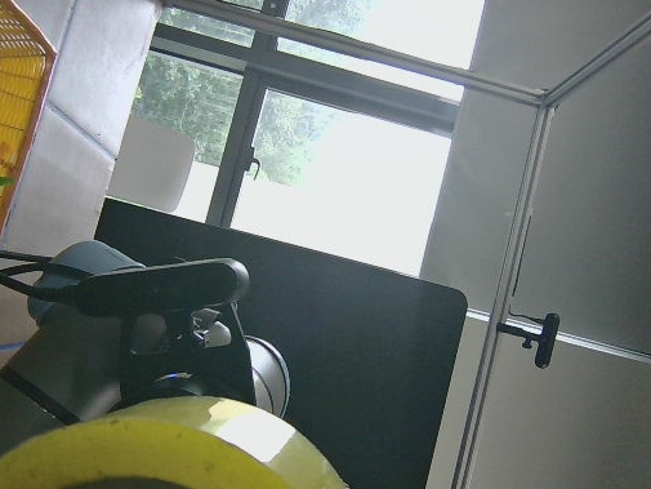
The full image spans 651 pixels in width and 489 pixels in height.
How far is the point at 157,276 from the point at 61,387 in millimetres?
102

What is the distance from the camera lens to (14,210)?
93.2 centimetres

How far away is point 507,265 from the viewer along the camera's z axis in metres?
1.436

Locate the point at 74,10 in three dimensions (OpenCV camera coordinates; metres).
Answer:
(-0.402, -0.373, 0.967)

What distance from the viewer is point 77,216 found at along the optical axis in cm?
120.8

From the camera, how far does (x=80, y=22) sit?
1.003 m

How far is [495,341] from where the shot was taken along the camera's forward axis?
1.384 meters

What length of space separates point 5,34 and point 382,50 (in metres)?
0.819

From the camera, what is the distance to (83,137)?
3.731 ft

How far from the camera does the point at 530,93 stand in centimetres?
140.4

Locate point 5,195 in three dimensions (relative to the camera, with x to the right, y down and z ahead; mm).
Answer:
(-407, -62, 765)

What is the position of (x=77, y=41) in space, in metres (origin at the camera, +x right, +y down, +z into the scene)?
(-0.414, -0.339, 1.011)

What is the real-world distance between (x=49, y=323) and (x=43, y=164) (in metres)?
0.677

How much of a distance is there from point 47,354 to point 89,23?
819mm

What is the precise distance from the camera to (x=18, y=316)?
1.037 metres

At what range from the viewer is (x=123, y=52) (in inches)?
48.75
